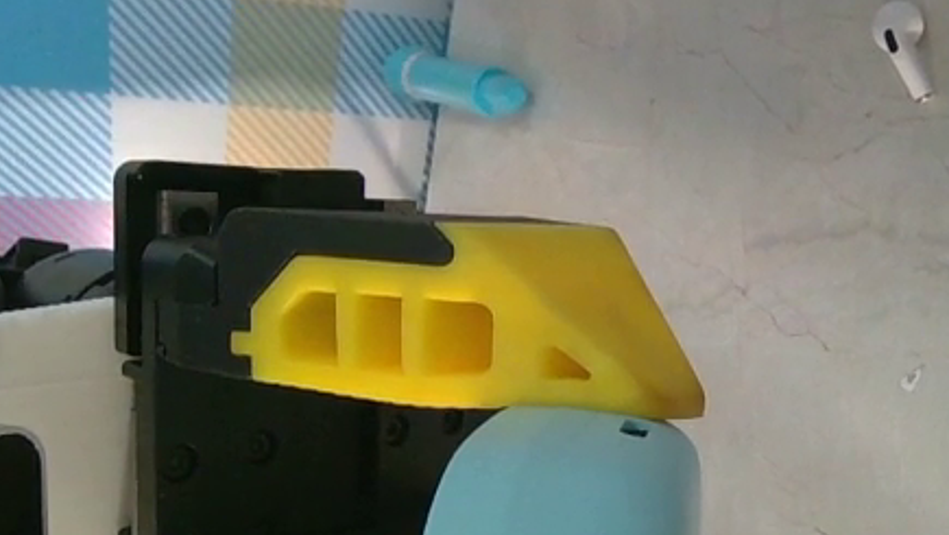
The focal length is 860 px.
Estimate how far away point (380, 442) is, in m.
0.171
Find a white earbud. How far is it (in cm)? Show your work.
Location: (904, 49)
Edges: (894, 0), (906, 89)
Size in pixels = sqrt((906 - 894)**2 + (89 - 0)**2) = 90 px
True size ~ 2.9 cm
Depth = focal length * true size / size in pixels = 860 * 2.9 / 90 = 27.7 cm
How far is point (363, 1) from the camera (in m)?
0.700
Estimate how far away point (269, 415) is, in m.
0.154
